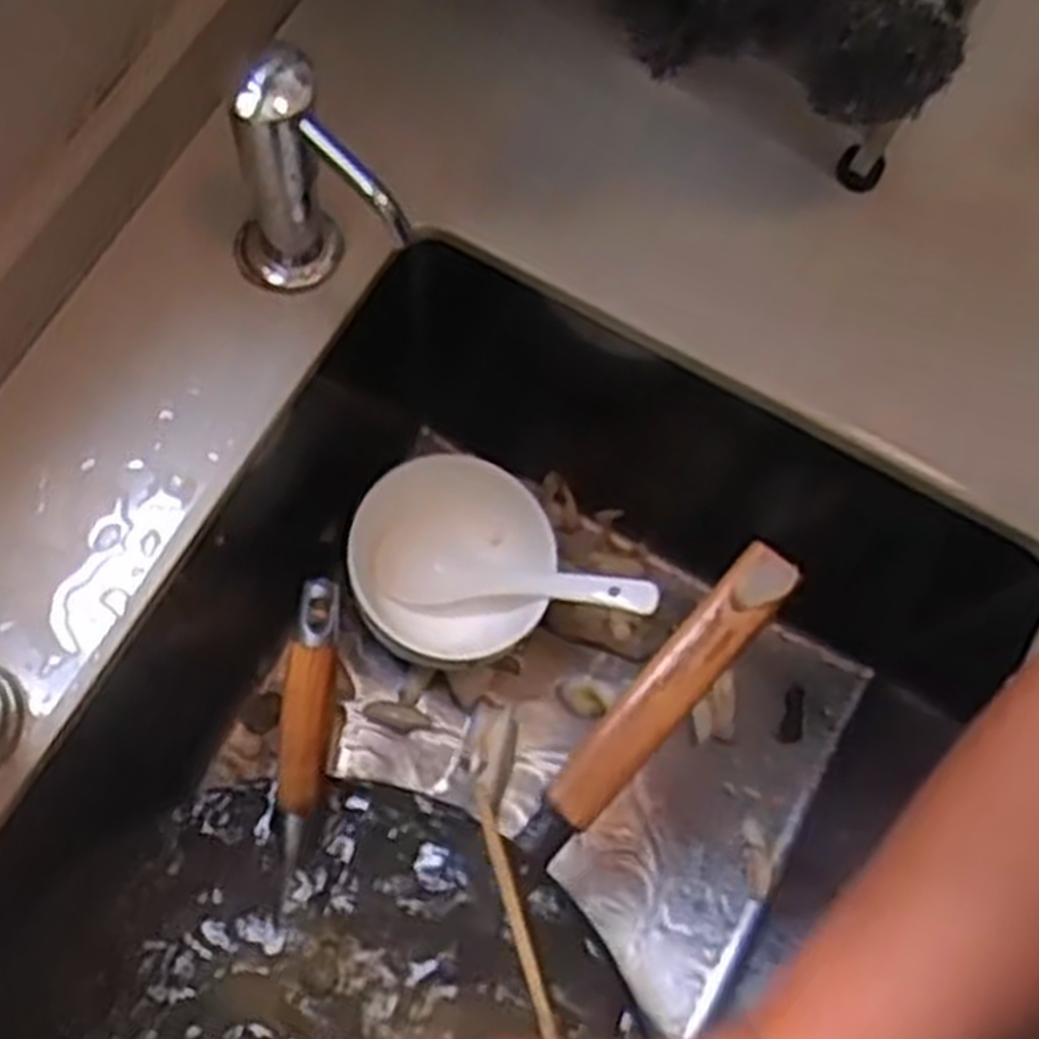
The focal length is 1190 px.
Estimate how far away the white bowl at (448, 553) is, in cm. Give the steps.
Edge pixels: (445, 453), (445, 670)
Real span ≈ 12.6 cm
Apparent span = 670 - 453 = 217 px
Depth = focal length * real span / apparent span = 1190 * 12.6 / 217 = 69.1 cm
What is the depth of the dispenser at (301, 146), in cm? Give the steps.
Edge pixels: (272, 44), (401, 246)
Real span ≈ 10.3 cm
Apparent span = sqrt((401 - 272)^2 + (246 - 44)^2) = 240 px
Depth = focal length * real span / apparent span = 1190 * 10.3 / 240 = 51.1 cm
